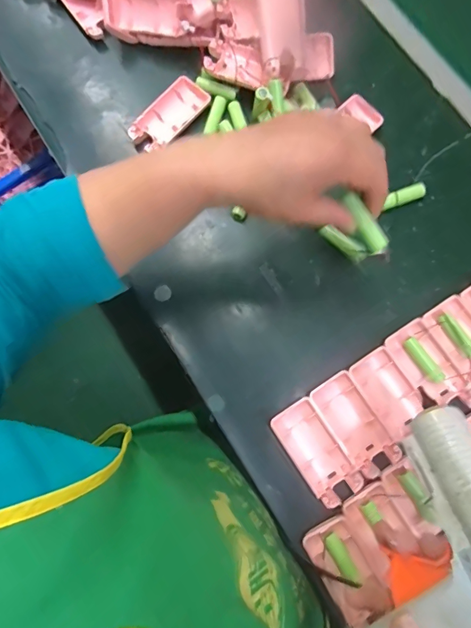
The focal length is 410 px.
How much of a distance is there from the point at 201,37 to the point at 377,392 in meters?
0.432

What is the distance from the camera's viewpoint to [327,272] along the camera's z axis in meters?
0.423

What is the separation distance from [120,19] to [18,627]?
1.803 ft

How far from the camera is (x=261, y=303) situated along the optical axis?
43.3 centimetres

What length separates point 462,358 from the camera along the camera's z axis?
39.8 centimetres

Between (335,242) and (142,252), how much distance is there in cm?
18.8

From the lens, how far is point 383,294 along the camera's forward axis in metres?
0.414

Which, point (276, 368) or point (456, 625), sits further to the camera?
point (276, 368)

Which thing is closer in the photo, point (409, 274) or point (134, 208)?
point (134, 208)

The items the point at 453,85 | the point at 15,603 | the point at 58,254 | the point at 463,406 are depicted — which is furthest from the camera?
the point at 453,85

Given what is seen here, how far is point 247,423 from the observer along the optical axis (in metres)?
0.402

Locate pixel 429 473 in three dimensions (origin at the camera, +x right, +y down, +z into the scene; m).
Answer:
(0.140, 0.115, 0.294)

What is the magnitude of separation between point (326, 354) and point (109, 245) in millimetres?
229

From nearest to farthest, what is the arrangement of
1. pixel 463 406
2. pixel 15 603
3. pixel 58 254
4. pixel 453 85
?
pixel 15 603 < pixel 58 254 < pixel 463 406 < pixel 453 85

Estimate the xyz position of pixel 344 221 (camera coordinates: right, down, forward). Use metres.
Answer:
(0.083, -0.070, 0.308)

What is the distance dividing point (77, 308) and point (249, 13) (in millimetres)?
373

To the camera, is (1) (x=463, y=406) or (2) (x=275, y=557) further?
(1) (x=463, y=406)

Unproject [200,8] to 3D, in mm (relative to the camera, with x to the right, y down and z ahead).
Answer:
(-38, -329, 438)

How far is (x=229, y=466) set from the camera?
43.9 cm

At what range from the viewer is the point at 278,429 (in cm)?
38.7

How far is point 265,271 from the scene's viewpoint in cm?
43.5

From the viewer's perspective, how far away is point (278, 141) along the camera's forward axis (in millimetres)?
262

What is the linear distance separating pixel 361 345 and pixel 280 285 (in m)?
0.103
